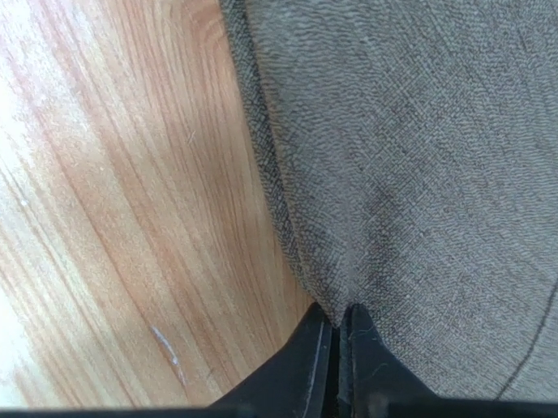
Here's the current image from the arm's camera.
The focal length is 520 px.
To reach the cloth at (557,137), the hand has to go right.
Only counting the approach direction, the cloth is forward of the fingertip plane by 58 millimetres.
